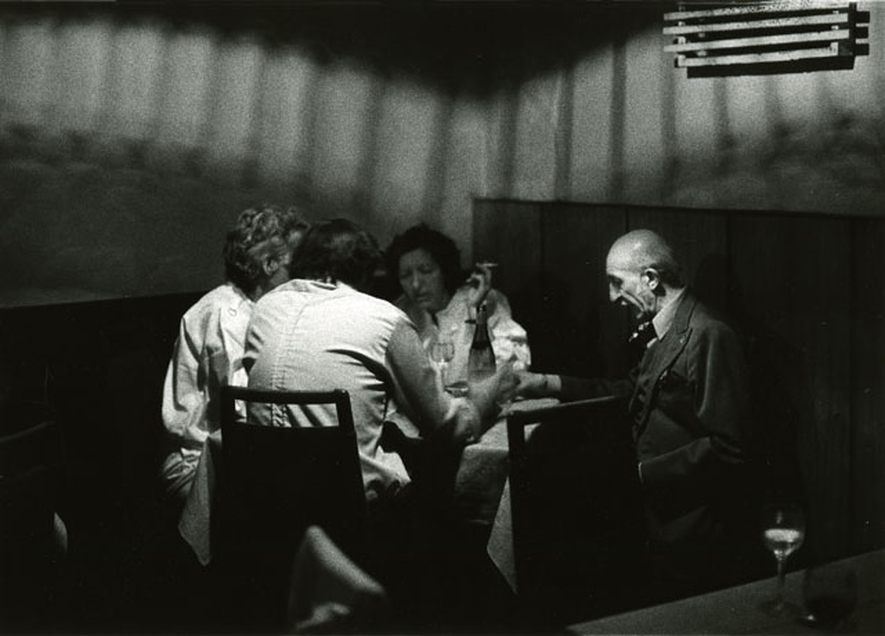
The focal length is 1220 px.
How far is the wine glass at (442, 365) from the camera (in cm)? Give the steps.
Edge pixels: (451, 341), (447, 387)
Real span ≈ 15.2 cm
Span in pixels = √((451 - 447)² + (387 - 341)²) = 46 px
Distance from the camera = focal length × real span / span in pixels = 1220 × 15.2 / 46 = 403.1 cm
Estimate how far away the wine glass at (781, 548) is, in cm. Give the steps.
Edge pixels: (784, 506), (783, 615)
Real span ≈ 21.0 cm
Span in pixels = √((784 - 783)² + (615 - 506)²) = 109 px
Distance from the camera = focal length × real span / span in pixels = 1220 × 21.0 / 109 = 235.0 cm
